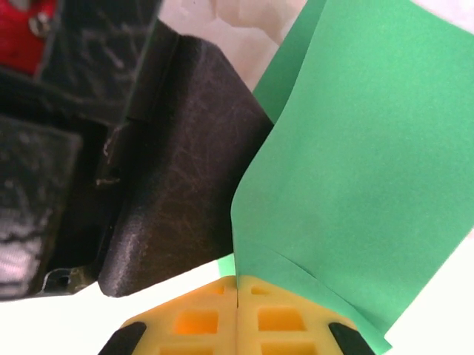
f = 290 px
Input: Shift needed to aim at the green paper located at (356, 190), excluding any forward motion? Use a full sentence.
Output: Pointing the fingers straight at the green paper located at (356, 190) calls for a shift of 2 in right and 1 in up.
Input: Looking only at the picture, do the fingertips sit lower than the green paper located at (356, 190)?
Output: Yes.
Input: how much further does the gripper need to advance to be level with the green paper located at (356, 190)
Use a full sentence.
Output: Along the gripper's pointing direction, the green paper located at (356, 190) lies ahead of the fingertips by 1 in.
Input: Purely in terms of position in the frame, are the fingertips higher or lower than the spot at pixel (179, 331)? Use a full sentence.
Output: In the frame, the fingertips appear higher than the spot at pixel (179, 331).
